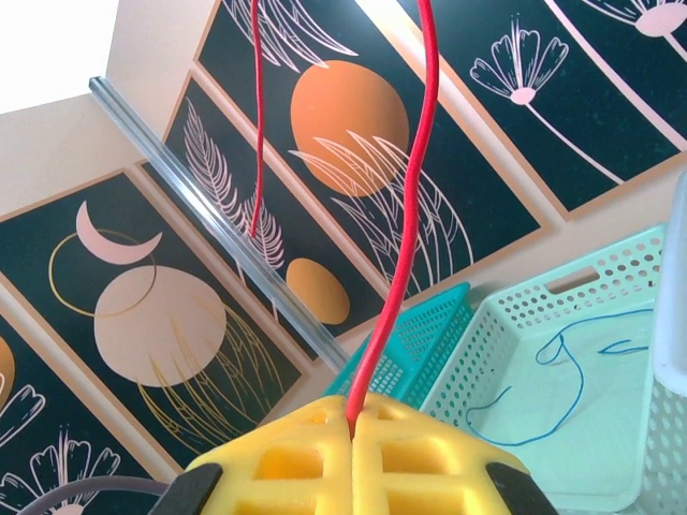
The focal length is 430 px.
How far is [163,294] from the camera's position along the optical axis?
2.884 feet

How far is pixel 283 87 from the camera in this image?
72.8cm

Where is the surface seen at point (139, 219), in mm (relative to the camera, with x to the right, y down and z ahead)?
(-447, -93, 924)

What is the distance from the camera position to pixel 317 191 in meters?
0.81

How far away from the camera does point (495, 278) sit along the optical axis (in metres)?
0.70

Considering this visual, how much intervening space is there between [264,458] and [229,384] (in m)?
0.86

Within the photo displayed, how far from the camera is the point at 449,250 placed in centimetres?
71.8

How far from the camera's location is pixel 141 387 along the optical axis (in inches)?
30.68

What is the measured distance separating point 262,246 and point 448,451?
3.103ft

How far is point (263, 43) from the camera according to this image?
70.3 centimetres

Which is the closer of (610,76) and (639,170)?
(610,76)

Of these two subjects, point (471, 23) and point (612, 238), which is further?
point (612, 238)

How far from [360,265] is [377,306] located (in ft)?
0.32

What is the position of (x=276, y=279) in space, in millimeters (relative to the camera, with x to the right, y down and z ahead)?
(-158, 41, 1007)

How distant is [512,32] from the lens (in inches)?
20.06

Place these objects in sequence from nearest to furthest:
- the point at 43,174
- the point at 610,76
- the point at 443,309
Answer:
the point at 610,76, the point at 443,309, the point at 43,174

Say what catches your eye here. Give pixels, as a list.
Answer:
- red cable (413,193)

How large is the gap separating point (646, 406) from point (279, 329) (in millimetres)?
797
